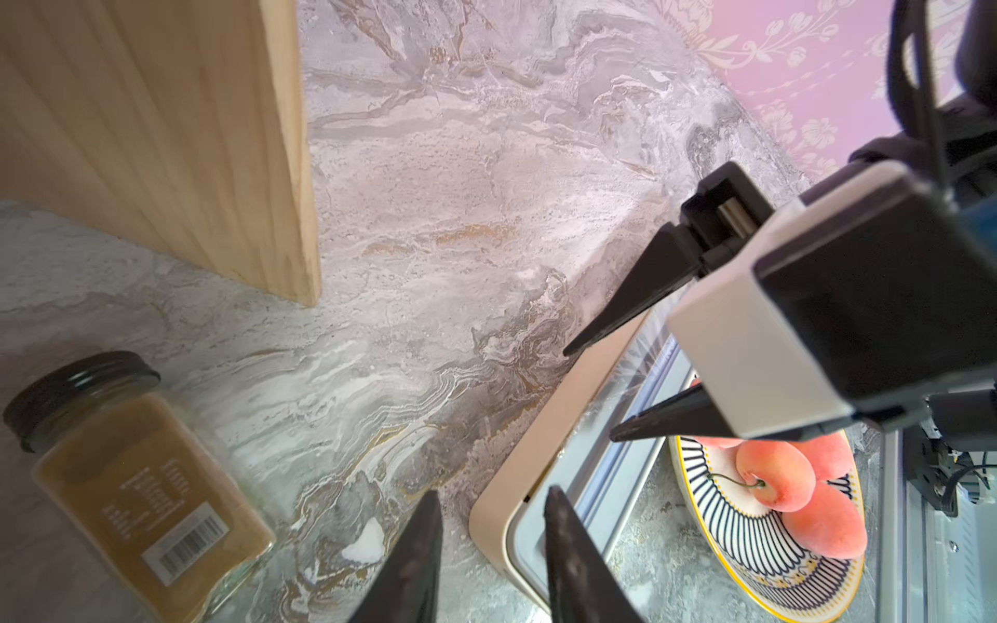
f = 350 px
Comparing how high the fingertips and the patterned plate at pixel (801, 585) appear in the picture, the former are higher.
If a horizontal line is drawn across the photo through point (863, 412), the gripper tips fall below it.
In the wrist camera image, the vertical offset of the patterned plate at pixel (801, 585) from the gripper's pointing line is 203 mm down.
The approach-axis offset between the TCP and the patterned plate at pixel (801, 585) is 81 mm.
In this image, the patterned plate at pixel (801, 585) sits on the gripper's right.
